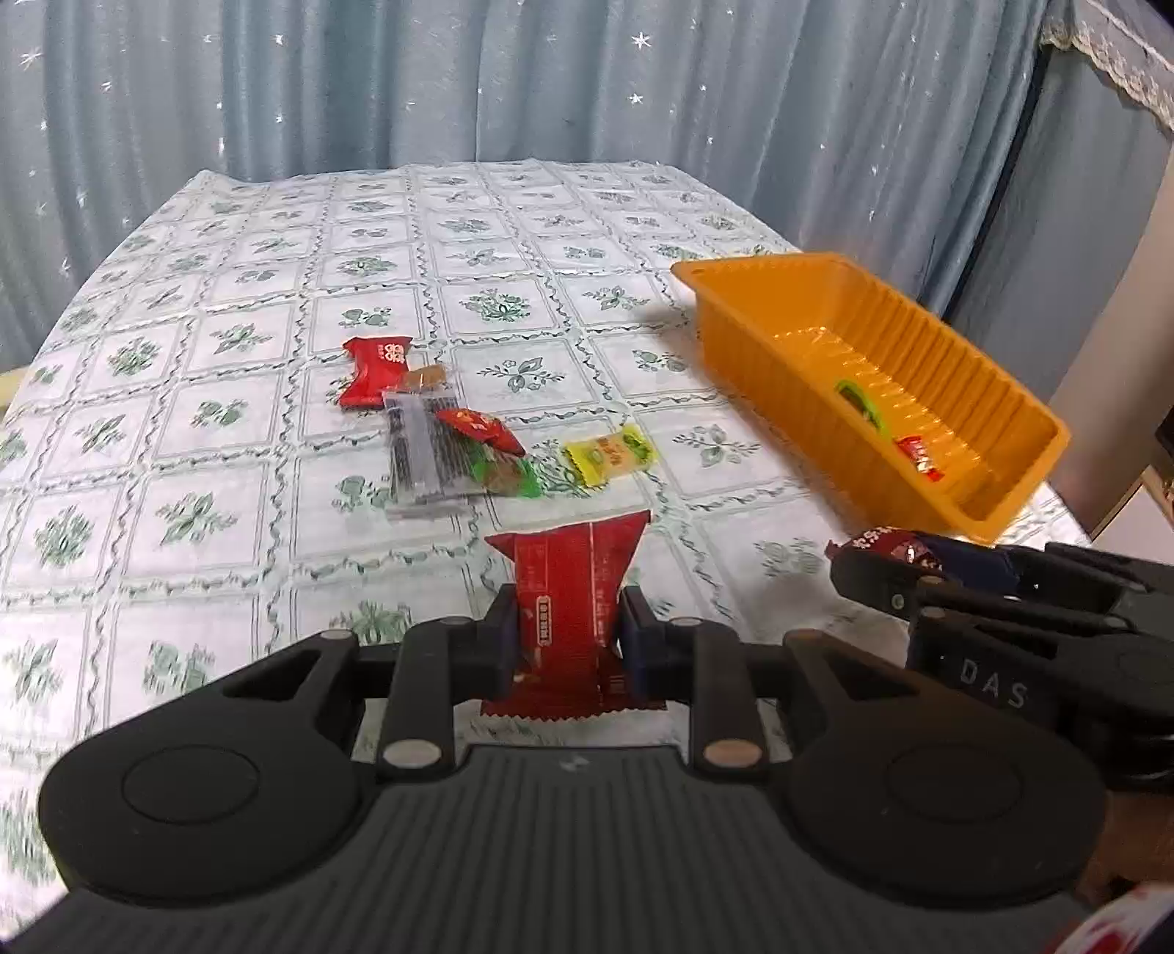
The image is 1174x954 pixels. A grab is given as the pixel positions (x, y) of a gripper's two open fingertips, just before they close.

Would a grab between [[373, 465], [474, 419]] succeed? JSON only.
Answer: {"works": true}

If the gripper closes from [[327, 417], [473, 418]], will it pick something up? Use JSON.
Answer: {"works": true}

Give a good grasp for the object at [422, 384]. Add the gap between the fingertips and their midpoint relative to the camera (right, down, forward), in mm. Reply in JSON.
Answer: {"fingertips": [[366, 431], [469, 393]], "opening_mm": 67, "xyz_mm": [-90, -31, 310]}

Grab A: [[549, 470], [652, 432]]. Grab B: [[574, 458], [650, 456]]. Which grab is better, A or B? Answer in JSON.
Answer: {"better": "A", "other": "slips"}

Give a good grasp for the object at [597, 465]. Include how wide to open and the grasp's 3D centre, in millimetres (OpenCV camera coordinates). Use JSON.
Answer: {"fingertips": [[592, 431], [631, 487]], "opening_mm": 46, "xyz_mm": [21, -4, 307]}

